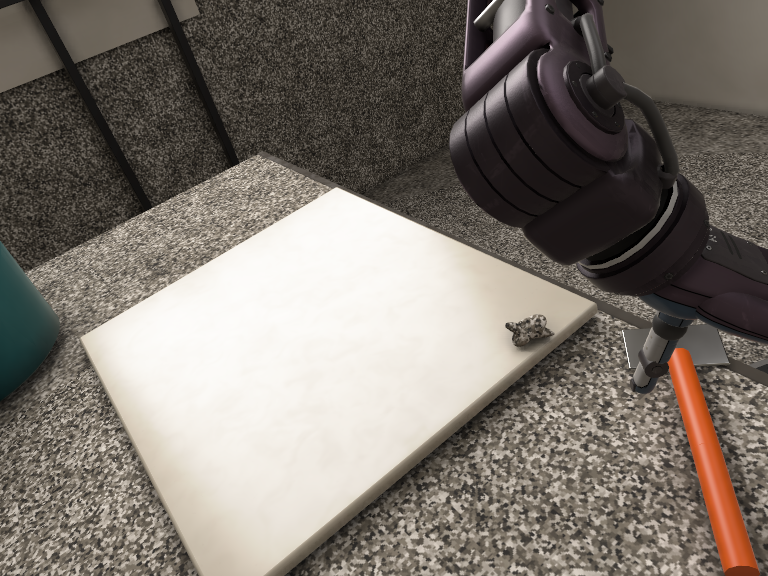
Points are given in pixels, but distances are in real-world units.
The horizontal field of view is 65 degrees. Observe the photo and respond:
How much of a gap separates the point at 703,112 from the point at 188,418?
8.414 feet

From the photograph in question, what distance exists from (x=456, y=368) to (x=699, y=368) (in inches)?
8.16

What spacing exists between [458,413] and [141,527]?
0.970 ft

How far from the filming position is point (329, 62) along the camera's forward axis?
2.358m

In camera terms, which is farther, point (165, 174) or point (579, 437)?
point (165, 174)

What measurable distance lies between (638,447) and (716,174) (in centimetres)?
197.9

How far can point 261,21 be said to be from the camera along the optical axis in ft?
7.051

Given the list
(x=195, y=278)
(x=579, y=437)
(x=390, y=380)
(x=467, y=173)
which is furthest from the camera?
(x=195, y=278)

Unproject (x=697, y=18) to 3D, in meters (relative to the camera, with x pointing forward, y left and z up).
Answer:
(2.358, -1.219, 1.048)

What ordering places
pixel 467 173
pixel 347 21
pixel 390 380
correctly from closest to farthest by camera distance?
pixel 467 173, pixel 390 380, pixel 347 21

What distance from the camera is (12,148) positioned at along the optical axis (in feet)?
6.064

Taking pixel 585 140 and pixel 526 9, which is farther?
pixel 526 9

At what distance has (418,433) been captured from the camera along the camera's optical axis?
51.6 cm

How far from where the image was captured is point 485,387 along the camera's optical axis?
536 millimetres

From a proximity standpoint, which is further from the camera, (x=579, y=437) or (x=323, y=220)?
(x=323, y=220)

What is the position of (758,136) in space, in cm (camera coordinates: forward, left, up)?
(224.7, -138.7, 56.1)

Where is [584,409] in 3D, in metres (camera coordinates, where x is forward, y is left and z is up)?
(0.514, -0.170, -0.103)

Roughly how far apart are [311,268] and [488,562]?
1.424 feet

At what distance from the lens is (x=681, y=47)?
247.0 centimetres

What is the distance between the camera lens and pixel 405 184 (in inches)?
104.50

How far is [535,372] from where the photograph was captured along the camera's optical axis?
1.839 feet

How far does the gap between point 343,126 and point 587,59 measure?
90.63 inches

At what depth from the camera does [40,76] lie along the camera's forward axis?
180.7 cm
